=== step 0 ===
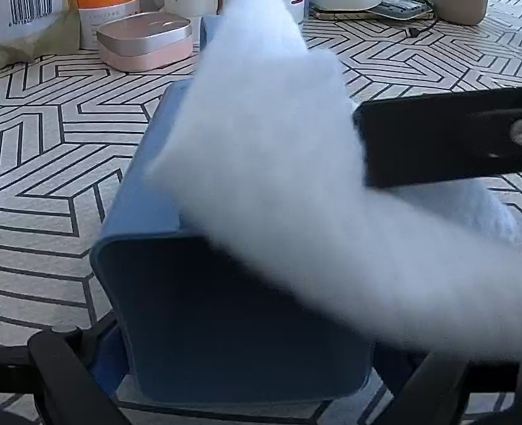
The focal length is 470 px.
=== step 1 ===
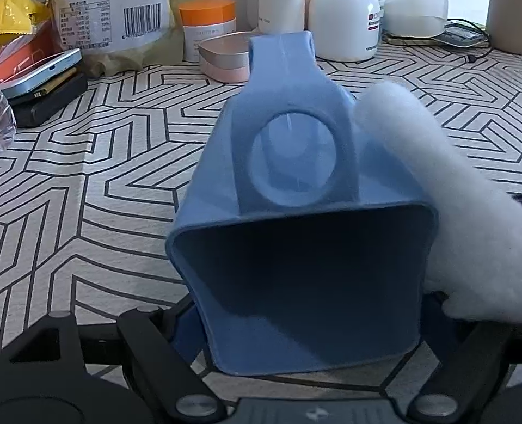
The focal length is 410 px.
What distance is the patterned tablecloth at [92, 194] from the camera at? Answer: Its depth is about 22.8 centimeters.
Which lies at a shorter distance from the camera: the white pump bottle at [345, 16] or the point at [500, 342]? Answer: The point at [500, 342].
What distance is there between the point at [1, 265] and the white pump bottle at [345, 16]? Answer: About 35.8 centimeters.
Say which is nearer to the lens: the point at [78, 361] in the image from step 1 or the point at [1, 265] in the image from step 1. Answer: The point at [78, 361] in the image from step 1, it seems.
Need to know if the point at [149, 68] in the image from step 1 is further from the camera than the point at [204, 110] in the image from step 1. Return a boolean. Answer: true
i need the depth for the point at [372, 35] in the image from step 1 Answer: About 37.3 centimeters from the camera.
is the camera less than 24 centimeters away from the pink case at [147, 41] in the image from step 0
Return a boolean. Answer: false
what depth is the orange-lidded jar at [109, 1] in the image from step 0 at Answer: It's roughly 36.2 centimeters from the lens.
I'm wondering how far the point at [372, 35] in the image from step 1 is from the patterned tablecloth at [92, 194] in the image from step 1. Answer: It's about 30.6 centimeters.
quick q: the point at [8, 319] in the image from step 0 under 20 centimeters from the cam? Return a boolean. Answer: true
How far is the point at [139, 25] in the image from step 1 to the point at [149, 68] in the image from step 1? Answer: roughly 5.4 centimeters
